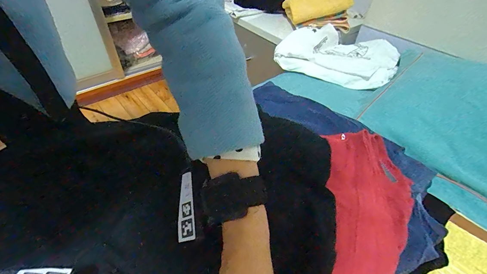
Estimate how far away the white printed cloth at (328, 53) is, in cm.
71.6
